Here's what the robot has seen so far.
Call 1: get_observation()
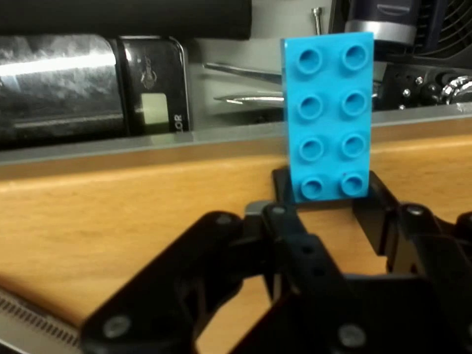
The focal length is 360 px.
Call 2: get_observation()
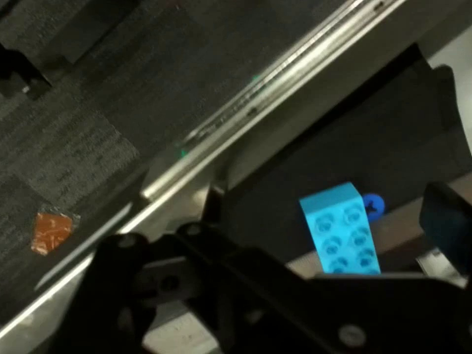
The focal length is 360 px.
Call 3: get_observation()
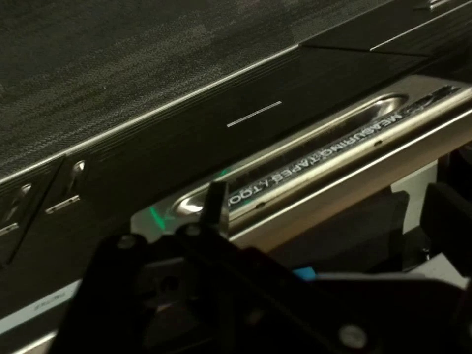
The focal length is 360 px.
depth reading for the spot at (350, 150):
27.6 centimeters
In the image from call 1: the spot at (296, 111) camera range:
13.9 centimeters
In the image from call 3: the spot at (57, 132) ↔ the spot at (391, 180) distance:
87.3 centimeters
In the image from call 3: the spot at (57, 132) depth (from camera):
93.2 centimeters
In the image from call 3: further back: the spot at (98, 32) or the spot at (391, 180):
the spot at (98, 32)
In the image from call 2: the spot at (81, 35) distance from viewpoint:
90.8 centimeters
